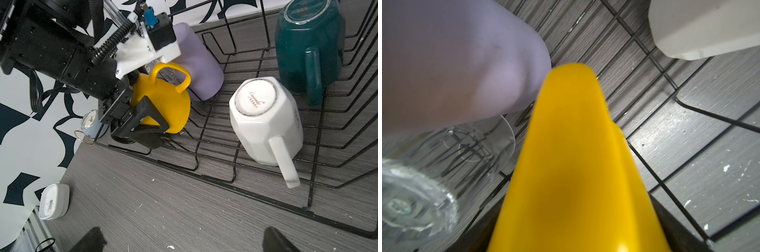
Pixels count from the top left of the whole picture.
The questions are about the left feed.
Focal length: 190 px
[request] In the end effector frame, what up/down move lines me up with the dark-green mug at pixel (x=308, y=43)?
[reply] up by 7.2 centimeters
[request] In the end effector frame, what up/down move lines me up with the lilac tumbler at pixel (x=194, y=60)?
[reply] up by 3.8 centimeters
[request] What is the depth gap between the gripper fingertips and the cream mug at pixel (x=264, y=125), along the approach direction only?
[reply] 11.9 centimeters
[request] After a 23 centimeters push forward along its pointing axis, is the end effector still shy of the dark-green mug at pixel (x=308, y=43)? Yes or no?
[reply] no
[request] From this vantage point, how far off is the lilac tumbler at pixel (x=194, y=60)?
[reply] 33.4 centimeters
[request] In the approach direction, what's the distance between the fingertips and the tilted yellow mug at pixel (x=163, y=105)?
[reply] 21.6 centimeters
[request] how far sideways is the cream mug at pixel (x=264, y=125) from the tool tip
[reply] right by 9.0 centimeters
